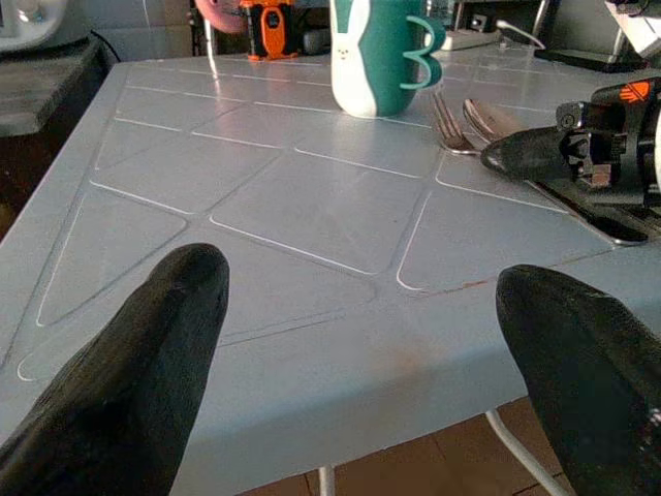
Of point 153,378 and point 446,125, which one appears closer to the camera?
point 153,378

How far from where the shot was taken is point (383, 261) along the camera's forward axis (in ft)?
0.608

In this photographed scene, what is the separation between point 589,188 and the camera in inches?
8.04

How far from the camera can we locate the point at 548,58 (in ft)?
2.107

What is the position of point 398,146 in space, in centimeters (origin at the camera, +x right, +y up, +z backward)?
(4.8, 7.4, -31.1)

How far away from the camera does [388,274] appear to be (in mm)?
178

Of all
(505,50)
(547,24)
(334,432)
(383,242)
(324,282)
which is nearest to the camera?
(334,432)

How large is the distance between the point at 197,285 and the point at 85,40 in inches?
38.82

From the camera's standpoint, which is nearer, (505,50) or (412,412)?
(412,412)

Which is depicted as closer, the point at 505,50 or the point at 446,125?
the point at 446,125

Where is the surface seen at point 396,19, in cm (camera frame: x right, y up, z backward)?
(4.7, 17.2, -31.6)

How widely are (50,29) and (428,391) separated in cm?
81.8

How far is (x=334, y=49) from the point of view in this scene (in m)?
0.354

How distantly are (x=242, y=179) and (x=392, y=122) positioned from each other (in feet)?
0.518

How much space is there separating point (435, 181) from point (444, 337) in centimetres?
13.4

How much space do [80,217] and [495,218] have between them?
0.222 metres

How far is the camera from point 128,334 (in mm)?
64

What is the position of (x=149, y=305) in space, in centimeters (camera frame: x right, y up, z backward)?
(-3.1, -1.0, -7.0)

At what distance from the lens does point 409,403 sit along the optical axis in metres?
0.141

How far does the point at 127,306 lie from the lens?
0.233 feet

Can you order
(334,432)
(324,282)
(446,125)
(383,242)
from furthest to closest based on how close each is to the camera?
(446,125)
(383,242)
(324,282)
(334,432)

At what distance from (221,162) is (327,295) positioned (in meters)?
0.164

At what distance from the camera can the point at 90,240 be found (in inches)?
8.01
